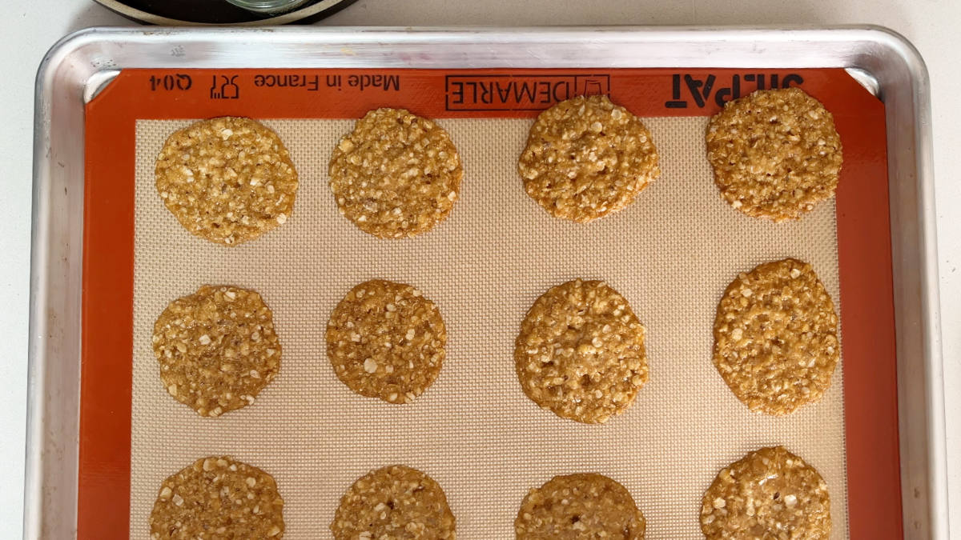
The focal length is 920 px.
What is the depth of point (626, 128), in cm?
33.4
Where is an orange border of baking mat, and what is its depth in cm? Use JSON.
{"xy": [475, 103], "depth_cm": 33.8}
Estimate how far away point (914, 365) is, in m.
0.331
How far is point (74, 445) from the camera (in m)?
0.333
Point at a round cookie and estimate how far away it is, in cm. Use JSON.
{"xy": [775, 338], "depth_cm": 33.4}
